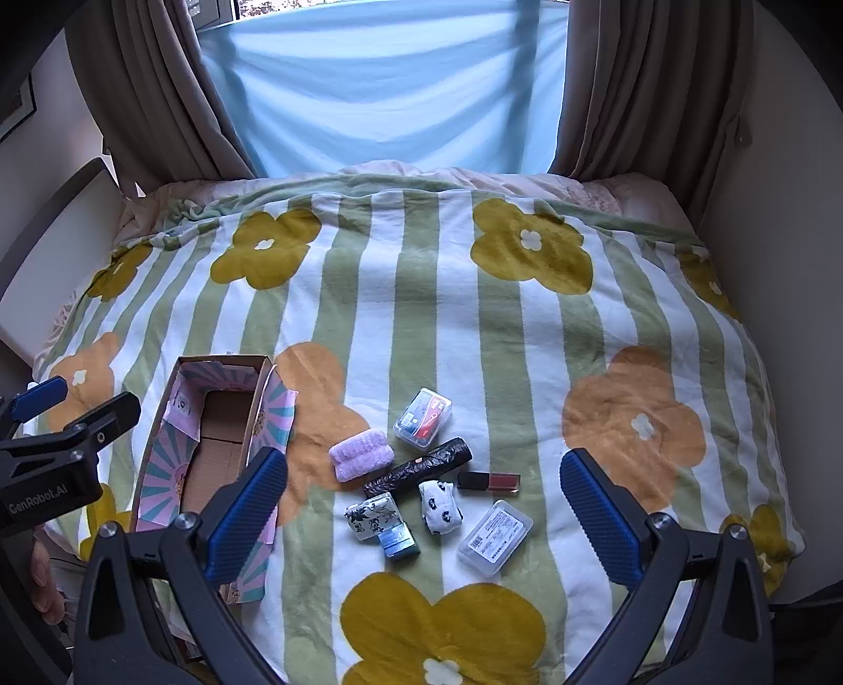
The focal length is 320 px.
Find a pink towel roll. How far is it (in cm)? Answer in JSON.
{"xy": [367, 452], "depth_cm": 39.2}
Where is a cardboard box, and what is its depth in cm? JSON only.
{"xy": [224, 408], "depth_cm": 44.5}
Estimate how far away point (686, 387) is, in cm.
42.9
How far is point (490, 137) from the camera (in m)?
0.857
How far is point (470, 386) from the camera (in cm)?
47.7
